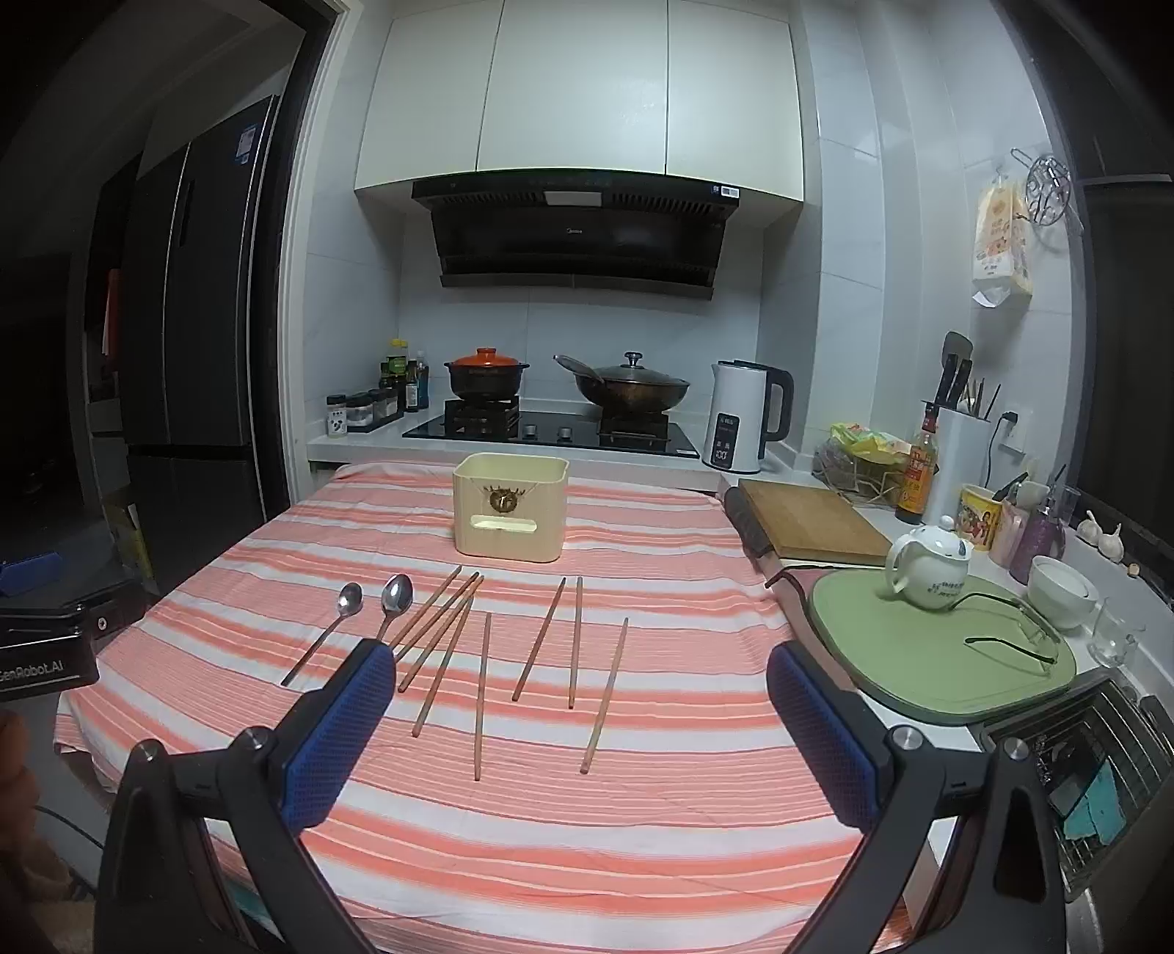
<question>Suppose the white teapot and the kettle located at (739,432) were aligned directly in front of the lens, one behind the other. Which would hide the other, the kettle or the white teapot?
Options: the kettle | the white teapot</question>
<answer>the white teapot</answer>
<question>If image x increased to the left instead, would the x of the white teapot minus the x of the kettle be positive or negative?
Options: positive | negative</question>
<answer>negative</answer>
<question>When the white teapot and the kettle are slid together sideways, which edge of the kettle makes contact, left or right?
Options: left | right</question>
<answer>right</answer>
